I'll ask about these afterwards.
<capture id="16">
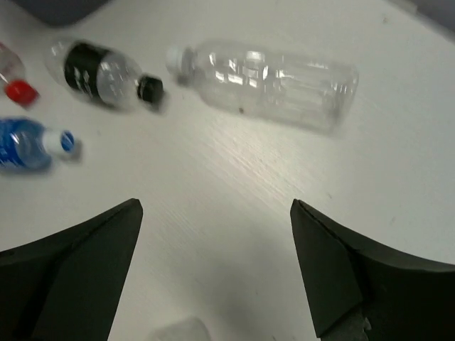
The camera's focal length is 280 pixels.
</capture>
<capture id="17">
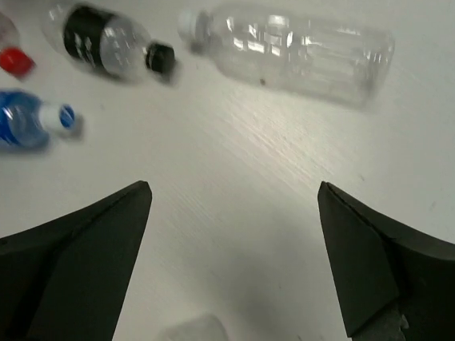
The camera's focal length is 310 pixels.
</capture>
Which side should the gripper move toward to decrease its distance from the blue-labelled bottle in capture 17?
Left.
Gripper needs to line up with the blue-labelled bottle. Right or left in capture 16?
Left.
